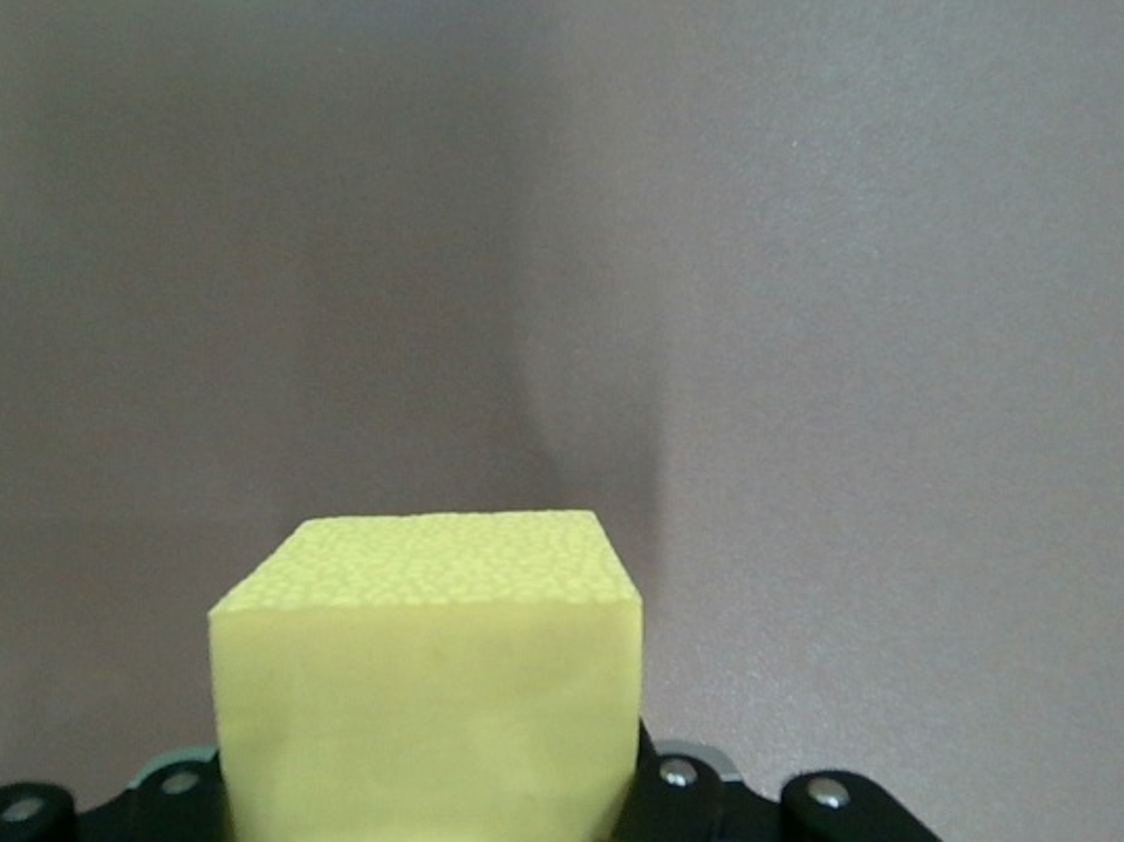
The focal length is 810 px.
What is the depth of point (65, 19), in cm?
21.5
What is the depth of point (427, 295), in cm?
20.1
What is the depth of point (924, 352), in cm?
18.9
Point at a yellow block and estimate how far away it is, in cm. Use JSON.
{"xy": [429, 675], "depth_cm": 10.6}
